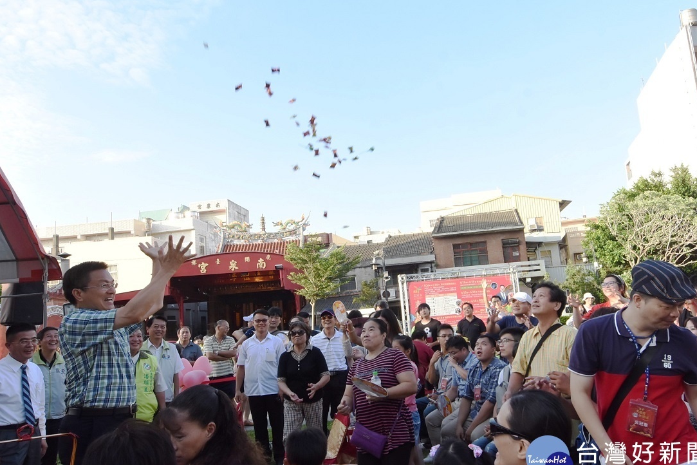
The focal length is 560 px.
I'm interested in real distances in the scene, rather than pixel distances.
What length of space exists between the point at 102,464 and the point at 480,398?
13.8ft

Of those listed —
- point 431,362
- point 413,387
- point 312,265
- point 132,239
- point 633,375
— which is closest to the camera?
point 633,375

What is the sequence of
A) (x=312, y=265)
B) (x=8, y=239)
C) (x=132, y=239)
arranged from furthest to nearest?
(x=132, y=239) → (x=312, y=265) → (x=8, y=239)

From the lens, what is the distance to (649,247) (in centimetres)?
2474

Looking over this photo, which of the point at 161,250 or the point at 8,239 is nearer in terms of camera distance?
the point at 161,250

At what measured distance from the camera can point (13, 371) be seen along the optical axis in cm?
457

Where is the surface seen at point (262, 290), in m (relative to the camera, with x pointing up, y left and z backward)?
(-2.59, 3.88, -25.04)

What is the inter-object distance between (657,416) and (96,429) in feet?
9.22

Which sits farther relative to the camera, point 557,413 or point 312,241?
point 312,241

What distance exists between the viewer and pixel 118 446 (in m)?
1.74

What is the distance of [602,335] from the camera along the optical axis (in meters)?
2.60

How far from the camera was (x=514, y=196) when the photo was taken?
40.2 meters

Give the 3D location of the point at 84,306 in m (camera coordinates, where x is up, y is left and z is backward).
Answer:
(-0.42, 1.50, -3.15)

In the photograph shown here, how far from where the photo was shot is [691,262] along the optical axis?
24080mm

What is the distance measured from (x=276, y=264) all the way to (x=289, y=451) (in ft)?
59.7

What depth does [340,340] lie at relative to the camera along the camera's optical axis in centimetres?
785

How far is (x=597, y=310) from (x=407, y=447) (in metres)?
1.98

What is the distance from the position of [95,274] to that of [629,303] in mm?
2813

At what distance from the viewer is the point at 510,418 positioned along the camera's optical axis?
2.03 meters

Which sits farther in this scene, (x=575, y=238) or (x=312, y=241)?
(x=575, y=238)

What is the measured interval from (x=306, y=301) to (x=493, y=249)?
499 inches

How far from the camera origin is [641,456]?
2.46m

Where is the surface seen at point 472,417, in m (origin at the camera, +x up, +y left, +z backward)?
(-1.79, -1.20, -5.44)
